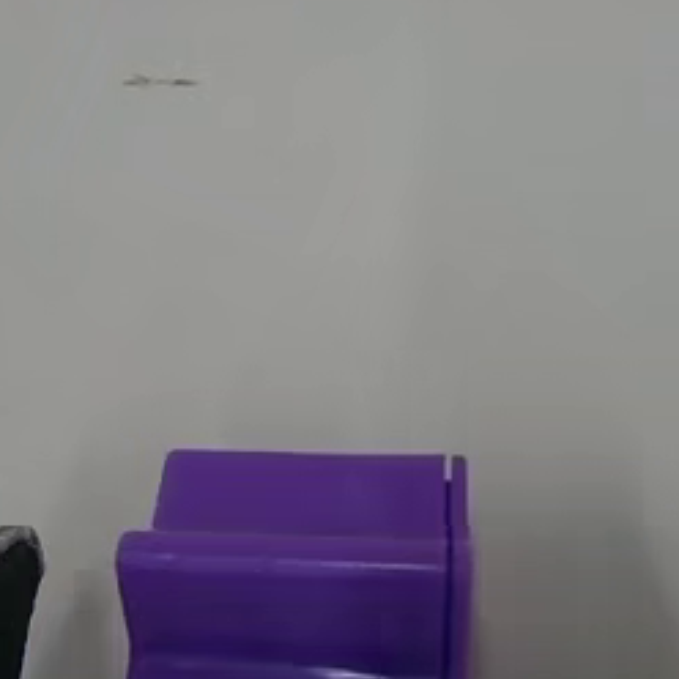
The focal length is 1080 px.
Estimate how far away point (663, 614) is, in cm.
11.2
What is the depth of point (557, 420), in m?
0.124
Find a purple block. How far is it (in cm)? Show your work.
Pixel: (297, 584)
Edges: (128, 626), (465, 631)
Apparent size = sqrt((465 - 128)**2 + (631 - 626)**2) = 337 px
Physical size ~ 2.9 cm
Distance = focal length * physical size / apparent size = 1080 * 2.9 / 337 = 9.3 cm
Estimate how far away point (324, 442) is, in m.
0.124
